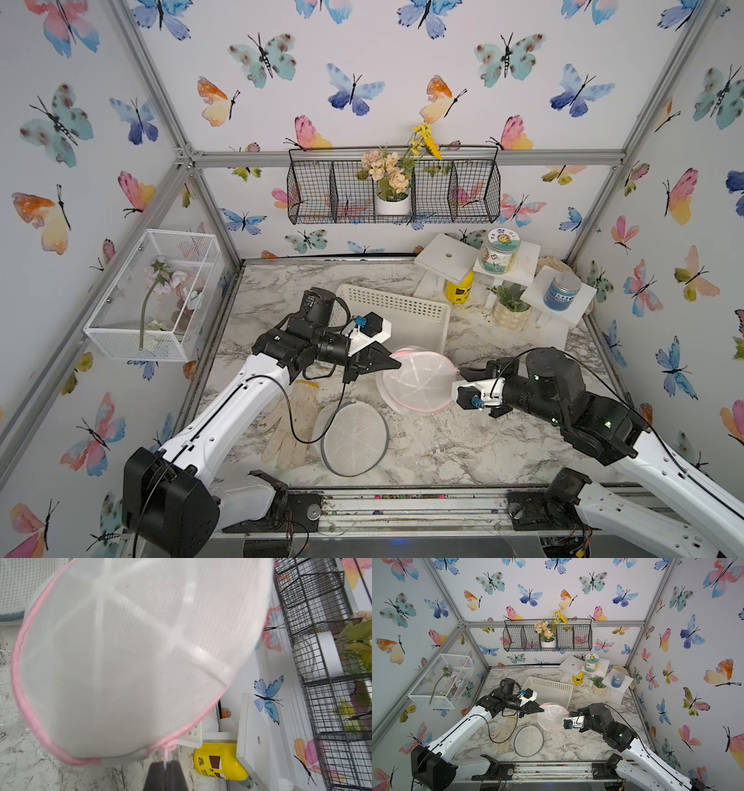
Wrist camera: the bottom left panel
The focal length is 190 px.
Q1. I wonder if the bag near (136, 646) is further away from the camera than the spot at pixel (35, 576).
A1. Nope

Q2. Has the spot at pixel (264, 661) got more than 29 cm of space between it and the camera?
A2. Yep

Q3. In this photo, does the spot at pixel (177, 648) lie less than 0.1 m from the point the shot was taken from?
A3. Yep

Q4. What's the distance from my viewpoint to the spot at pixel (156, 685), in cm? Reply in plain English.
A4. The estimated depth of the spot at pixel (156, 685) from the camera is 8.6 cm.

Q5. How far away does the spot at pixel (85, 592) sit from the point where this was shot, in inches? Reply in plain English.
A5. From where the picture was taken, the spot at pixel (85, 592) is about 3.5 in away.

